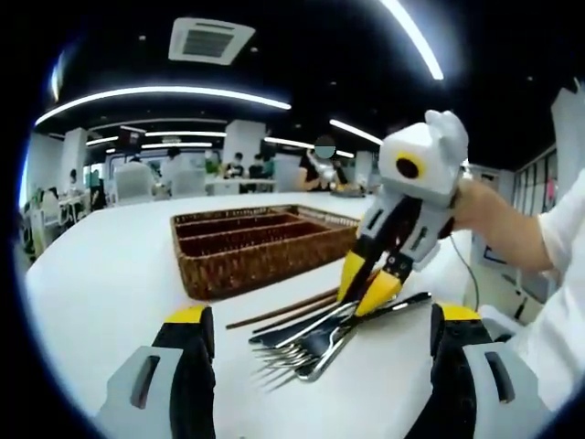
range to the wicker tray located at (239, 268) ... 0.7 ft
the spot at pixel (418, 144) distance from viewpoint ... 0.4 ft
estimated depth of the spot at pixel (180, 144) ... 10.3 ft
